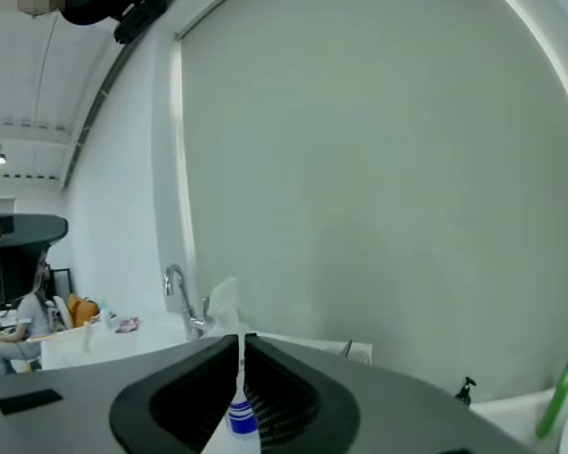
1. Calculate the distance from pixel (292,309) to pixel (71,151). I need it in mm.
3368 mm
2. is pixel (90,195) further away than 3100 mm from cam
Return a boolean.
false
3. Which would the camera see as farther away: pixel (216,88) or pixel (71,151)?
pixel (71,151)
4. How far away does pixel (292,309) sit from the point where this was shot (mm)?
684 mm
